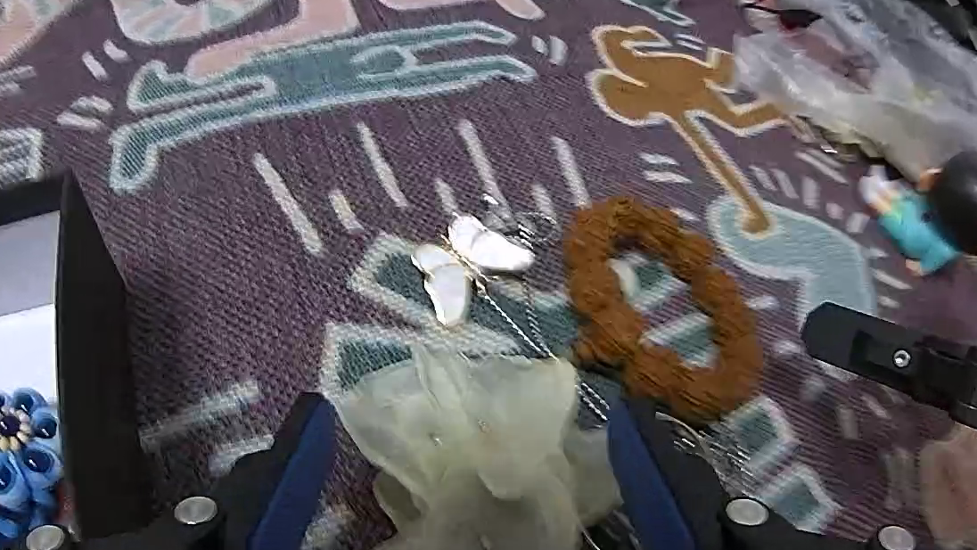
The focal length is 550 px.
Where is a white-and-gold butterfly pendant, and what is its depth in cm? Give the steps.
Position in the image: (475, 249)
Opposite edges: (428, 293), (502, 234)
Apparent size = √((502 - 428)² + (293 - 234)²) = 95 px
True size ≈ 3.4 cm
Depth = focal length · true size / apparent size = 550 · 3.4 / 95 = 19.7 cm
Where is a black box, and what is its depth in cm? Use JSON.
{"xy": [5, 289], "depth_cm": 13.9}
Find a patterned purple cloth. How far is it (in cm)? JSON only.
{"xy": [267, 112], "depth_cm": 23.8}
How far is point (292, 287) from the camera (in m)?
0.19
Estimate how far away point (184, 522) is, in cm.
6.9
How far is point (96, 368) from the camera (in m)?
0.12
